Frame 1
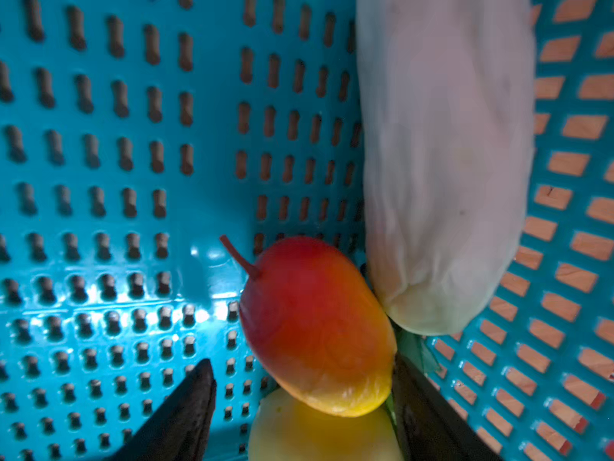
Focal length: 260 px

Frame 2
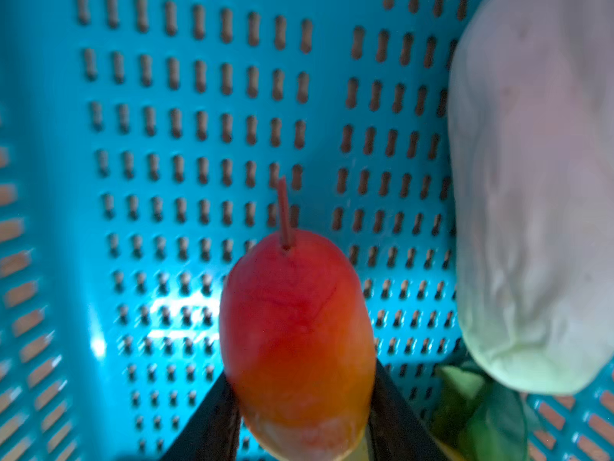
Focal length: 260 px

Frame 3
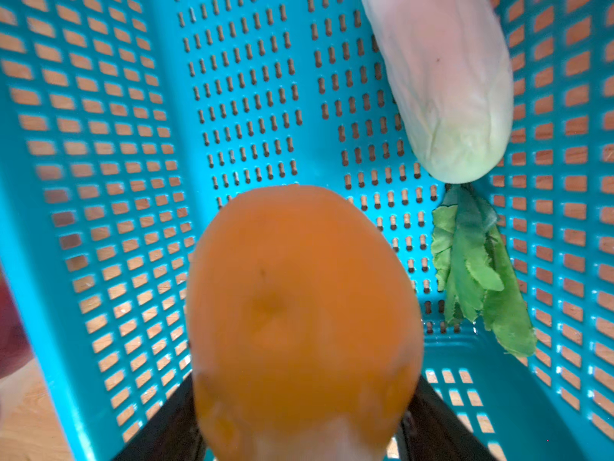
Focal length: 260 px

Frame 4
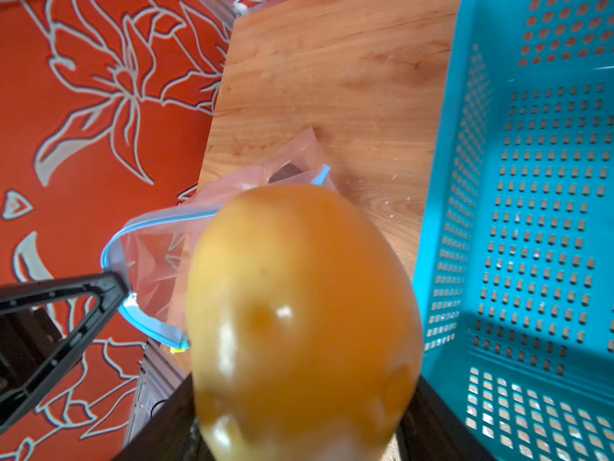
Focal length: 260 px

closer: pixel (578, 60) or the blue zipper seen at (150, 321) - The blue zipper seen at (150, 321)
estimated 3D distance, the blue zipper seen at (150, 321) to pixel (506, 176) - 34.3 centimeters
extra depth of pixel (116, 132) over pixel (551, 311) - 23.6 centimeters
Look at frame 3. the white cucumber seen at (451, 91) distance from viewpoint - 11.6 centimeters
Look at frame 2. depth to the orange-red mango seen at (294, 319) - 6.5 centimeters
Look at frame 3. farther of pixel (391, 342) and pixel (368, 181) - Pixel (368, 181)
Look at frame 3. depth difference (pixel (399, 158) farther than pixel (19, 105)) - 5.7 centimeters
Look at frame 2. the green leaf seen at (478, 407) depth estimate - 12.5 centimeters
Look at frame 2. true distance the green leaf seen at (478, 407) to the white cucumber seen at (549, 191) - 10.5 centimeters
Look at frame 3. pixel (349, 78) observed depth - 16.7 centimeters
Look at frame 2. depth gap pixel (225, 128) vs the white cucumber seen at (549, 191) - 2.6 centimeters
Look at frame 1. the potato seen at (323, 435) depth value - 11.2 centimeters
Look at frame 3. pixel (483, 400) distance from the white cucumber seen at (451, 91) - 16.5 centimeters
